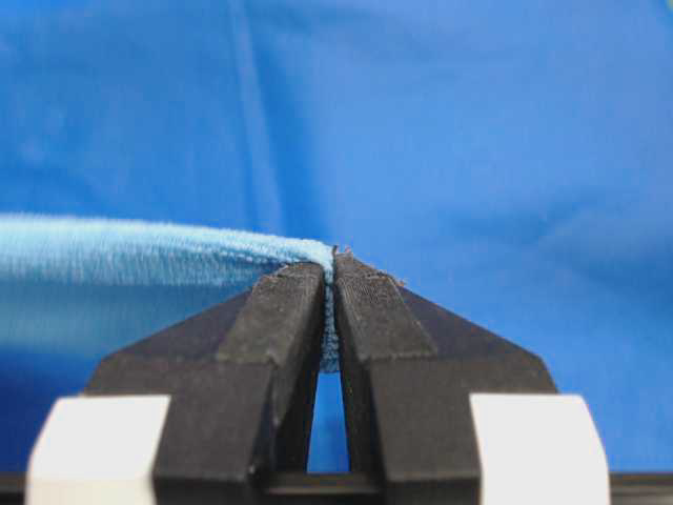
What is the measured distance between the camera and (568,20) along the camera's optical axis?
340 mm

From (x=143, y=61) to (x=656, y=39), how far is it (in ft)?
0.850

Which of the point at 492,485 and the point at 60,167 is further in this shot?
the point at 60,167

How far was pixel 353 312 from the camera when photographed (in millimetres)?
115

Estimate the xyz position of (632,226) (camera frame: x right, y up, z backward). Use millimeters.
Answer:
(140, 10, -304)

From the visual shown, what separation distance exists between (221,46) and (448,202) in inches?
5.48

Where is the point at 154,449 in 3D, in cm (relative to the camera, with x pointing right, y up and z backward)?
(-1.8, -2.2, -7.2)

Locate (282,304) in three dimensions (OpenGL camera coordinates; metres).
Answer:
(-0.007, -0.010, -0.118)

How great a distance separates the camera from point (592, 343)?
28.9cm

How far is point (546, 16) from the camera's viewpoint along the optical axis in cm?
34.1

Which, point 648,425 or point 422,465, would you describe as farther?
point 648,425

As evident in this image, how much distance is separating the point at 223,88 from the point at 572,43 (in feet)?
0.579

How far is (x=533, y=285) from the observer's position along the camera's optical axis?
30.0 cm

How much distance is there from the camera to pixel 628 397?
279 mm

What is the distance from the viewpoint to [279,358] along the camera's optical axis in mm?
94

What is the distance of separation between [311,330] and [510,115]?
0.763 ft

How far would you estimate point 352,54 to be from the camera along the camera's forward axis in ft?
1.102

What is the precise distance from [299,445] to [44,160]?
25.0 cm

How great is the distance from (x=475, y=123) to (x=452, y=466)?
272 mm

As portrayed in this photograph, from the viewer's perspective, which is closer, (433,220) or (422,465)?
(422,465)

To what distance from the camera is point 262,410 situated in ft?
0.269
